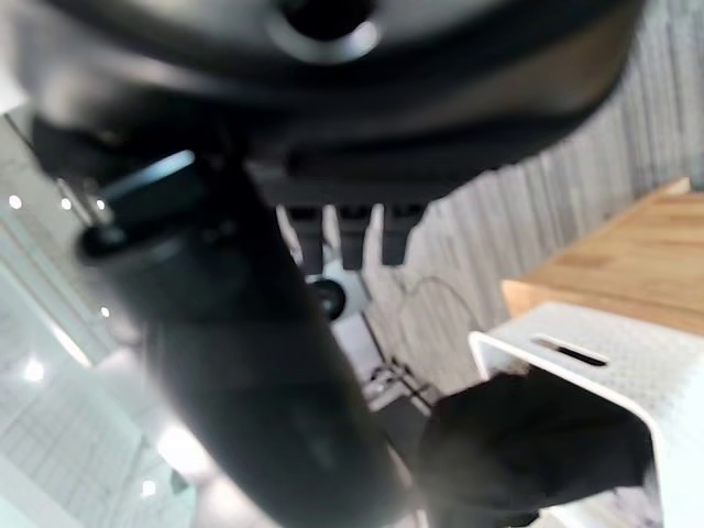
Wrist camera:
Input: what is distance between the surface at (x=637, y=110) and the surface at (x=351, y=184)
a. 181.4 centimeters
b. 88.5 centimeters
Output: b
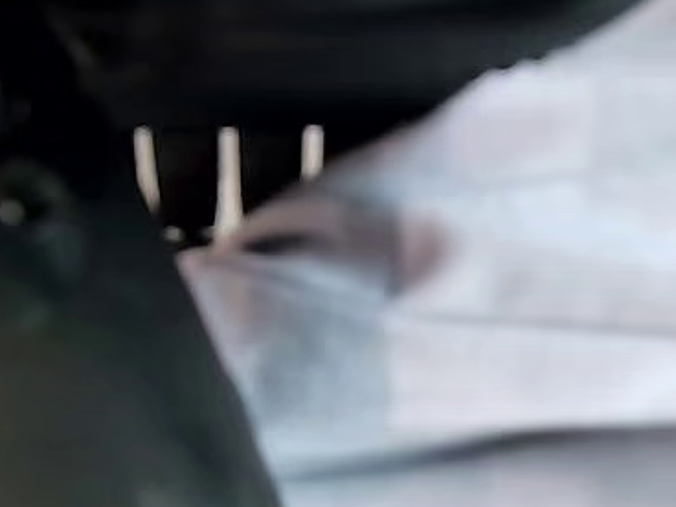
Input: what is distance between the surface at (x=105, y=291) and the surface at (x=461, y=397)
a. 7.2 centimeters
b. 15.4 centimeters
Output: a
